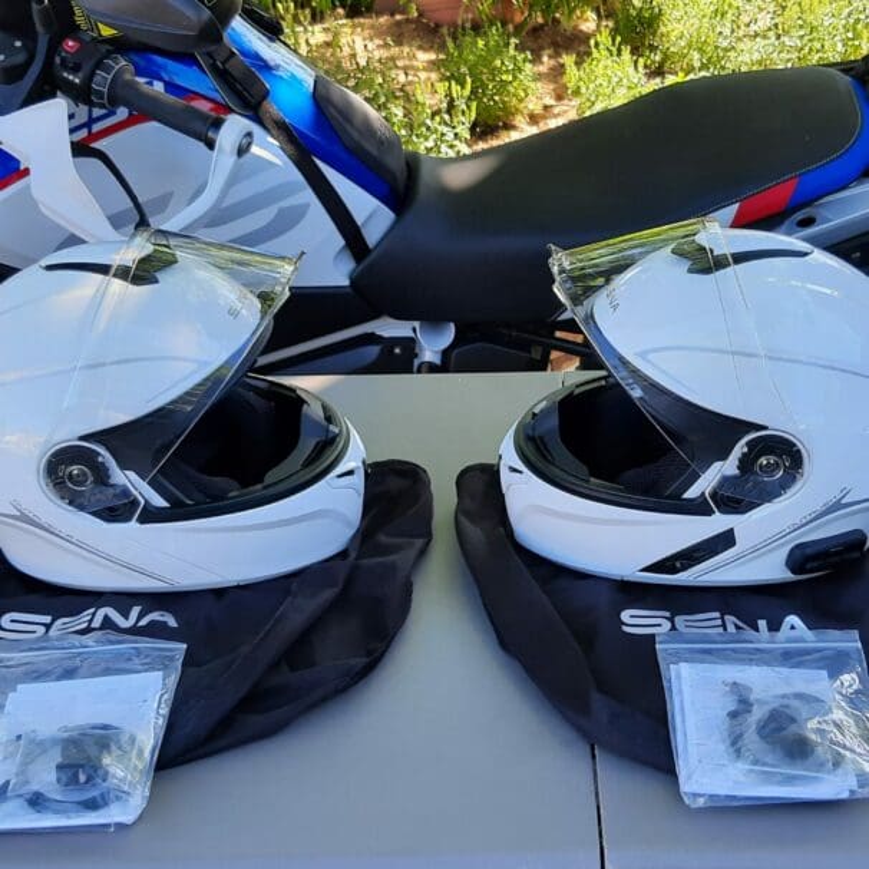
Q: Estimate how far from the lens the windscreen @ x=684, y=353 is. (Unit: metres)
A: 1.137 metres
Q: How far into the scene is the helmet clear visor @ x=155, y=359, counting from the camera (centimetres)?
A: 115.2 centimetres
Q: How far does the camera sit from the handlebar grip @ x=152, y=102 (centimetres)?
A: 130.0 centimetres
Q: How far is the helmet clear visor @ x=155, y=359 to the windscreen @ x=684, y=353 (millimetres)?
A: 366 millimetres
